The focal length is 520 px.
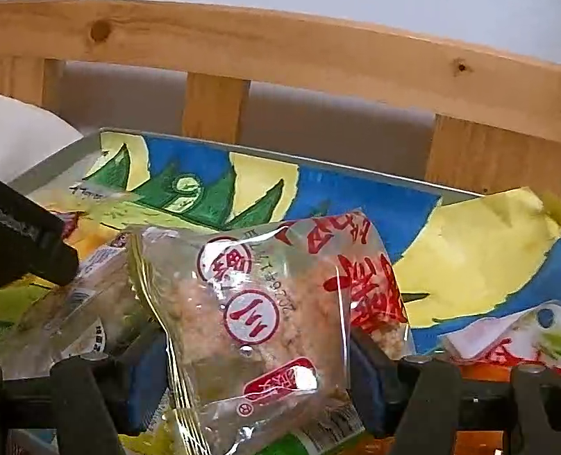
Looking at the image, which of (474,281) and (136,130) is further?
(136,130)

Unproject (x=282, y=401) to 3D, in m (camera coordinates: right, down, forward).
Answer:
(0.001, 0.047, 0.134)

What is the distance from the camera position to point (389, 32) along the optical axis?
0.34 meters

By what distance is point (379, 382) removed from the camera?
10.4 centimetres

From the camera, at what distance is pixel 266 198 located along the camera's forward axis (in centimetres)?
36.0

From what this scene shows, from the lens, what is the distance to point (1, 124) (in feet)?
1.26

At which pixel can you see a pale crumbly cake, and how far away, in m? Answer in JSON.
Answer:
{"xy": [259, 324], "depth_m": 0.140}

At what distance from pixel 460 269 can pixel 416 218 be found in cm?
4.8

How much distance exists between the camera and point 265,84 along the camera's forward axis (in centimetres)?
38.0

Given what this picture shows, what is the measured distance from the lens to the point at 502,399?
8.7cm

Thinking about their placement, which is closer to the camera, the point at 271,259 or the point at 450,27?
the point at 271,259

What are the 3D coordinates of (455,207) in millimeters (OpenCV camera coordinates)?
(114, -12, 324)

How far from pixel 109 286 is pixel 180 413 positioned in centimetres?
10.6

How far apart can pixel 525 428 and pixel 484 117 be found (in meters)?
0.31

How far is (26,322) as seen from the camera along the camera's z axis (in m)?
0.20

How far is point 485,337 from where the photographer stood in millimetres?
183

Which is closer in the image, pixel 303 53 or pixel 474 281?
pixel 474 281

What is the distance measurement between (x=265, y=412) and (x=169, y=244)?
5.4 centimetres
